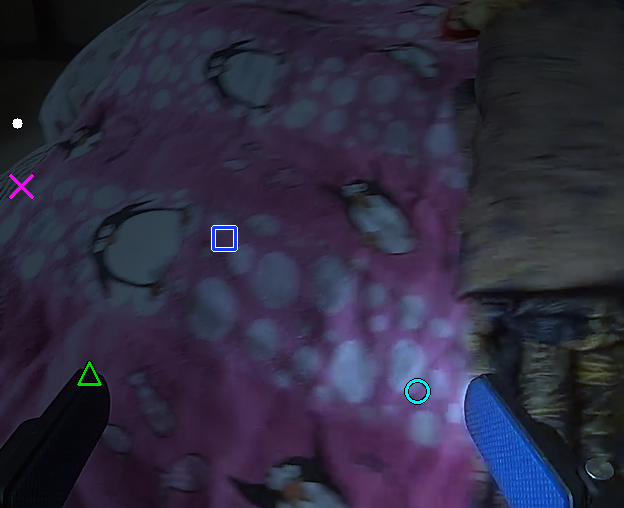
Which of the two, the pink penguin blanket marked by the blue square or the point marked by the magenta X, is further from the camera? The point marked by the magenta X
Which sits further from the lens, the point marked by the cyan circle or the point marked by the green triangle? The point marked by the cyan circle
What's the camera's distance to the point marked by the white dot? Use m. About 1.015m
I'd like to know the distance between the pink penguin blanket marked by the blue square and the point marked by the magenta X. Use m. About 0.156m
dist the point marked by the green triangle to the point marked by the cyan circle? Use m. About 0.124m
